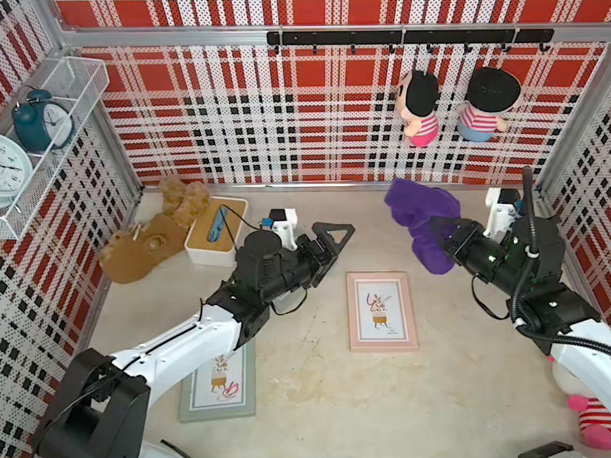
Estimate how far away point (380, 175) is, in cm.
128.3
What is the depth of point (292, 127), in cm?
114.2
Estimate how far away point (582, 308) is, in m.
0.56
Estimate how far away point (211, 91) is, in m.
1.05
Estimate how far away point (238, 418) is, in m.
0.84
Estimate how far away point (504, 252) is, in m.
0.62
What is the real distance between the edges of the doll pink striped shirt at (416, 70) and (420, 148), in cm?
17.5
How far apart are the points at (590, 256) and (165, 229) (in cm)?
105.8
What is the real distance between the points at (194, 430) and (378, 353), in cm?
39.9
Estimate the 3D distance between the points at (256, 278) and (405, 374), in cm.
44.2
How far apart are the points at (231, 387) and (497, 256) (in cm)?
57.1
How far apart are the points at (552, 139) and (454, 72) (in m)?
0.36
